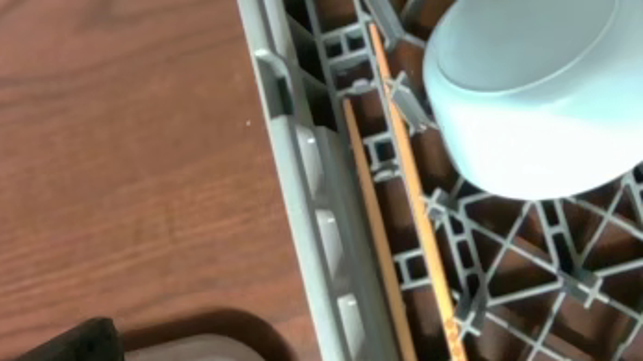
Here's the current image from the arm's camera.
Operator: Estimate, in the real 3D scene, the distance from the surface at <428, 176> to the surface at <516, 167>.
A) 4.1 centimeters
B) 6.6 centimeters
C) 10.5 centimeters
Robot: C) 10.5 centimeters
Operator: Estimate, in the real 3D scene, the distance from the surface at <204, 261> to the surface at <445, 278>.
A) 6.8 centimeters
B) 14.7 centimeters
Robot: B) 14.7 centimeters
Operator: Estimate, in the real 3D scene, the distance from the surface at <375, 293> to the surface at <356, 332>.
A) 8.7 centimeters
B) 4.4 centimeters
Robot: B) 4.4 centimeters
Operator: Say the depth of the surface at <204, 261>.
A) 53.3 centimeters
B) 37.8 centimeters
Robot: B) 37.8 centimeters
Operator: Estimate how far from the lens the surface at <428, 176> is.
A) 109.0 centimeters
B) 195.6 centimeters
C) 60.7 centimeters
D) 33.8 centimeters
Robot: D) 33.8 centimeters
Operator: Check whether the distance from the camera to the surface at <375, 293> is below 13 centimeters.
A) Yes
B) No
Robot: B) No
